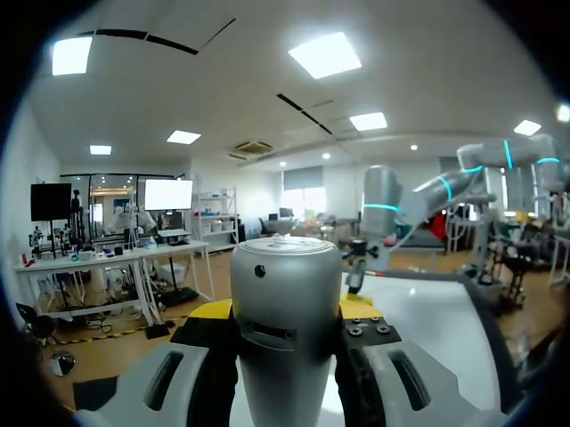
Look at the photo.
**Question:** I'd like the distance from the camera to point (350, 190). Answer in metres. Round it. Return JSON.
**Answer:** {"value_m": 5.3}

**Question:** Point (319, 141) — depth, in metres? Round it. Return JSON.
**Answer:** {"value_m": 4.1}

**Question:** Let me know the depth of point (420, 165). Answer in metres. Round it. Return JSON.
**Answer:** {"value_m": 4.1}

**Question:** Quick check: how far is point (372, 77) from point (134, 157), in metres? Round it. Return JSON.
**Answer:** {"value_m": 5.4}

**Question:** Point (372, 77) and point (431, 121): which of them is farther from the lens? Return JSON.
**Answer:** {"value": "point (431, 121)"}

